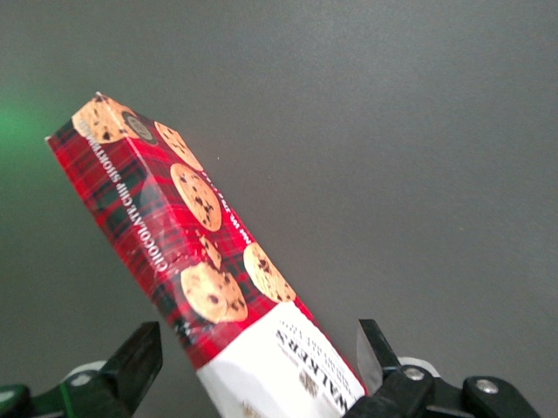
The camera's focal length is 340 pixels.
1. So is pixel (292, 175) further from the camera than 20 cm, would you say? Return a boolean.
True
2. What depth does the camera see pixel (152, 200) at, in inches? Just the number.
6.3
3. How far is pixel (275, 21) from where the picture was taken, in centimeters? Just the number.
24.3
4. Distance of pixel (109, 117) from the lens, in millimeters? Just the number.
170
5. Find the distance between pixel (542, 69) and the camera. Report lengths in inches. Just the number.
8.4
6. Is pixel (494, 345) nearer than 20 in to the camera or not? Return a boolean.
True
